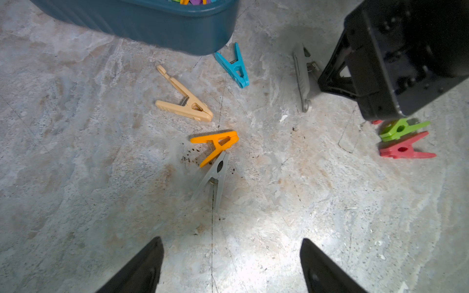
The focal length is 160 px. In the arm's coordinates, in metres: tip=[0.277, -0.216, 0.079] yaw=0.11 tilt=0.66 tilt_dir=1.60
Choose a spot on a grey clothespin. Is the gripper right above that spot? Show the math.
Grey clothespin: pixel (217, 172)
Spot straight below the gripper: (227, 217)
Gap right in the picture ≈ -0.010 m
Gap up in the picture ≈ 0.041 m
Picture right, in the arm's axes = (cos(yaw), sin(yaw)) = (cos(0.11), sin(0.11)) = (0.994, 0.110)
Picture up, in the arm's axes = (-sin(yaw), cos(yaw)) = (-0.110, 0.994)
Move = gap right × picture right + gap up × picture up = -0.010 × (0.994, 0.110) + 0.041 × (-0.110, 0.994) = (-0.014, 0.040) m
Goal = tip + move = (0.277, -0.216) + (-0.014, 0.040) = (0.263, -0.176) m
Distance to move = √((-0.014)² + 0.040²) = 0.042 m
Lined up (within 0.02 m)? 0.042 ≥ 0.02, so no
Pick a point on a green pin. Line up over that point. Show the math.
Green pin: pixel (399, 127)
Spot straight below the gripper: (227, 217)
Gap right in the picture ≈ 0.193 m
Gap up in the picture ≈ 0.087 m
Picture right, in the arm's axes = (cos(yaw), sin(yaw)) = (cos(0.11), sin(0.11)) = (0.994, 0.110)
Picture up, in the arm's axes = (-sin(yaw), cos(yaw)) = (-0.110, 0.994)
Move = gap right × picture right + gap up × picture up = 0.193 × (0.994, 0.110) + 0.087 × (-0.110, 0.994) = (0.182, 0.108) m
Goal = tip + move = (0.277, -0.216) + (0.182, 0.108) = (0.459, -0.108) m
Distance to move = √(0.182² + 0.108²) = 0.212 m
Lined up before moving (within 0.02 m)? 0.212 ≥ 0.02, so no
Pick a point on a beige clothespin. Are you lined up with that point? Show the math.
Beige clothespin: pixel (193, 109)
Spot straight below the gripper: (227, 217)
Gap right in the picture ≈ -0.035 m
Gap up in the picture ≈ 0.100 m
Picture right, in the arm's axes = (cos(yaw), sin(yaw)) = (cos(0.11), sin(0.11)) = (0.994, 0.110)
Picture up, in the arm's axes = (-sin(yaw), cos(yaw)) = (-0.110, 0.994)
Move = gap right × picture right + gap up × picture up = -0.035 × (0.994, 0.110) + 0.100 × (-0.110, 0.994) = (-0.046, 0.096) m
Goal = tip + move = (0.277, -0.216) + (-0.046, 0.096) = (0.231, -0.120) m
Distance to move = √((-0.046)² + 0.096²) = 0.106 m
Lined up (within 0.02 m)? 0.106 ≥ 0.02, so no
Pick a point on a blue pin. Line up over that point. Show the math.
Blue pin: pixel (233, 67)
Spot straight below the gripper: (227, 217)
Gap right in the picture ≈ 0.006 m
Gap up in the picture ≈ 0.147 m
Picture right, in the arm's axes = (cos(yaw), sin(yaw)) = (cos(0.11), sin(0.11)) = (0.994, 0.110)
Picture up, in the arm's axes = (-sin(yaw), cos(yaw)) = (-0.110, 0.994)
Move = gap right × picture right + gap up × picture up = 0.006 × (0.994, 0.110) + 0.147 × (-0.110, 0.994) = (-0.010, 0.147) m
Goal = tip + move = (0.277, -0.216) + (-0.010, 0.147) = (0.267, -0.069) m
Distance to move = √((-0.010)² + 0.147²) = 0.147 m
Lined up before moving (within 0.02 m)? 0.147 ≥ 0.02, so no
